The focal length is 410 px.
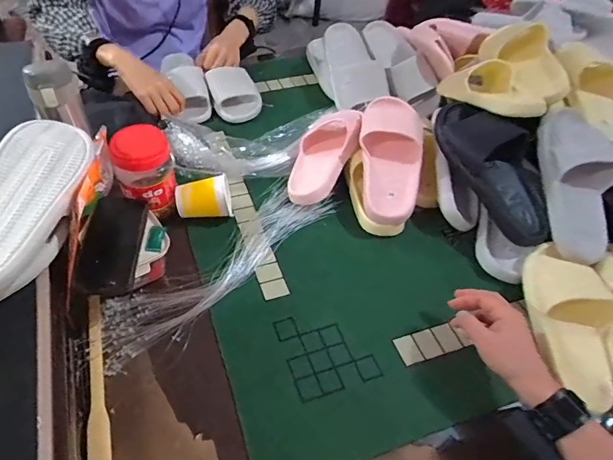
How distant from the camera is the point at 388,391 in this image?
548mm

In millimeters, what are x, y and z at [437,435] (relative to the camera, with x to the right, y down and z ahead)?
(156, 249, 517)

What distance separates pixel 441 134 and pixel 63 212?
58.8 centimetres

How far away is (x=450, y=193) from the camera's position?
0.71 m

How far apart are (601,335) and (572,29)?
31.53 inches

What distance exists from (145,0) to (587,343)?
108.7 cm

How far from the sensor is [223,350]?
1.807 ft

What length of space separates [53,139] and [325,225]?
42.4cm

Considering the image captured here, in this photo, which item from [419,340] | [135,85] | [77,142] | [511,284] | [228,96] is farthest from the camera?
[228,96]

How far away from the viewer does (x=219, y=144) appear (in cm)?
76.3

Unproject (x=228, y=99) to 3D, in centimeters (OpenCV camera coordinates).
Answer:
(-16.5, -27.7, 86.5)

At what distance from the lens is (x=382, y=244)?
712 millimetres

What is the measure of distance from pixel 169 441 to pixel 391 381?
28.8cm

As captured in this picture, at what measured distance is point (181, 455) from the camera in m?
0.47

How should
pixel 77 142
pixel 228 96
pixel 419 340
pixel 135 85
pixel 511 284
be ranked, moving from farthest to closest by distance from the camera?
pixel 228 96, pixel 135 85, pixel 511 284, pixel 419 340, pixel 77 142

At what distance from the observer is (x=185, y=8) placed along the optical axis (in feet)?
3.28

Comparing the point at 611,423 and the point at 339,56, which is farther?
the point at 339,56

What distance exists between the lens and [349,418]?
0.53 metres

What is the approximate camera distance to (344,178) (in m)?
0.78

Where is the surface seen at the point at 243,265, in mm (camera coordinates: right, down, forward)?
(-98, 55, 635)

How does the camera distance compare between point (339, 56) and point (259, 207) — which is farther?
point (339, 56)

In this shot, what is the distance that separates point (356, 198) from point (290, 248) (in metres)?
0.16
